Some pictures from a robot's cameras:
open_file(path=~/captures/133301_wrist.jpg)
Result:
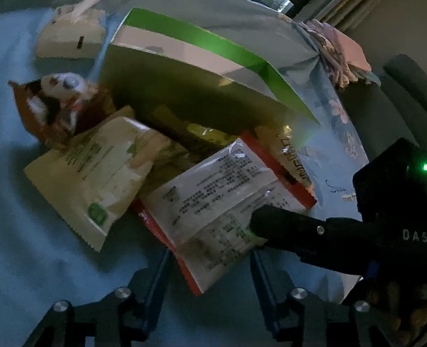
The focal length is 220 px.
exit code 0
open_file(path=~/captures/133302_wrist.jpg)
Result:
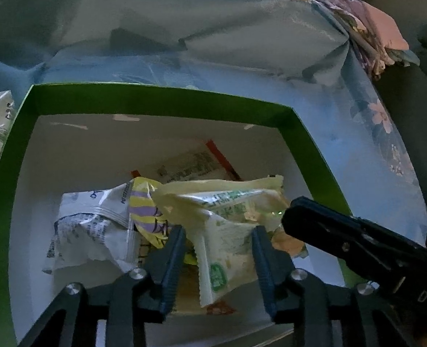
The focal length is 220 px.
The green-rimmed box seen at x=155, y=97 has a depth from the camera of 7.2 inches.
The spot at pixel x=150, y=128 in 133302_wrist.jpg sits 8.0 inches from the camera.
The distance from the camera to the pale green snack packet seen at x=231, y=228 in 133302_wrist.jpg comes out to 4.6 inches.
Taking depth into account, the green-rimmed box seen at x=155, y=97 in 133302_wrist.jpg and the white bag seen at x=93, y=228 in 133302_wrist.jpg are 4.8 inches apart.
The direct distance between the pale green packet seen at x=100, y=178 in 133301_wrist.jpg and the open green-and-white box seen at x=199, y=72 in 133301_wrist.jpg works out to 4.7 inches.
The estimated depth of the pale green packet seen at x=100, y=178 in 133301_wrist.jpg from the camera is 4.7 inches.
